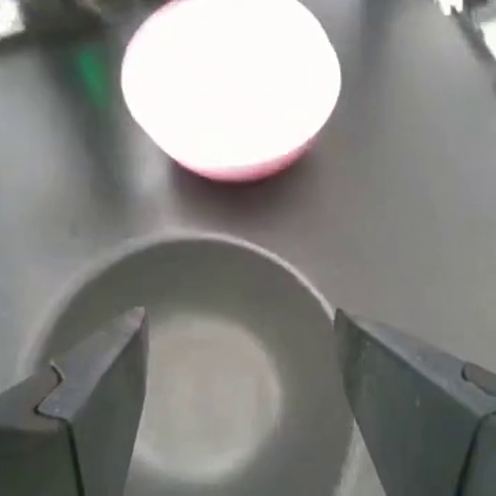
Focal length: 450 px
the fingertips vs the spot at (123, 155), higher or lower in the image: lower
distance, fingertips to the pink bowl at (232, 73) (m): 0.312
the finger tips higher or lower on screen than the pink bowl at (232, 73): lower
